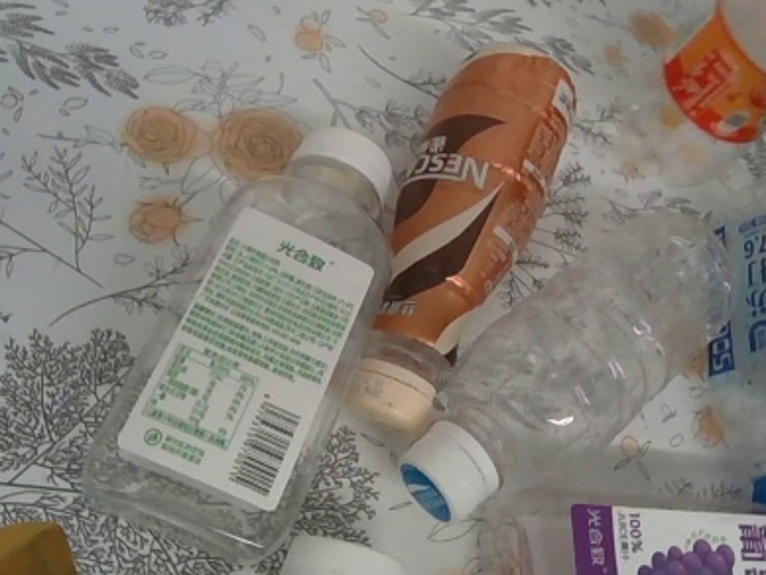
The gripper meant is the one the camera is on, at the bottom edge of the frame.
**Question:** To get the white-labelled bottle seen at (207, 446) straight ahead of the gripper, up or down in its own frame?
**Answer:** Down.

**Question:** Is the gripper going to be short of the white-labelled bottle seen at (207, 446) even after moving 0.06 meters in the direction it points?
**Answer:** Yep.

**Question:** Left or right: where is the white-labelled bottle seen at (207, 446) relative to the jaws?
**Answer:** Left.

